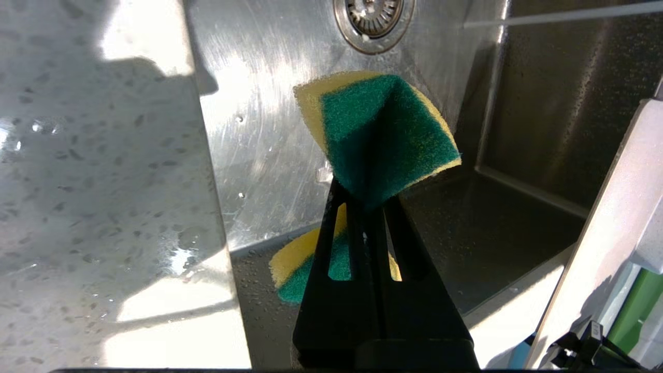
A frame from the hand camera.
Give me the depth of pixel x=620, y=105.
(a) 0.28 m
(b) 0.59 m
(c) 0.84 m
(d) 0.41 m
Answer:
(d)
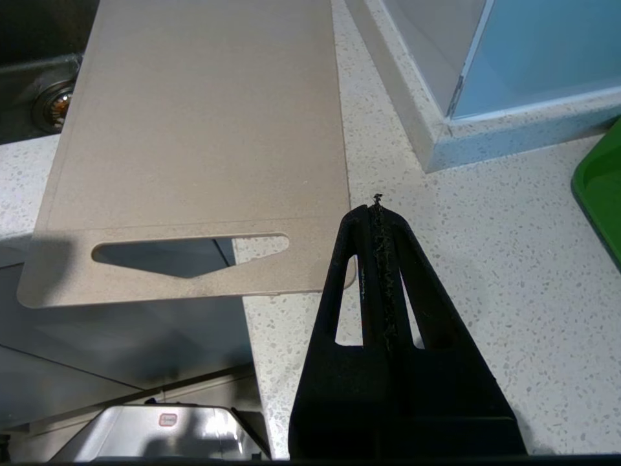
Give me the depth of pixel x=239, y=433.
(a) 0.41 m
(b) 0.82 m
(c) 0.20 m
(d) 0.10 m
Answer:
(b)
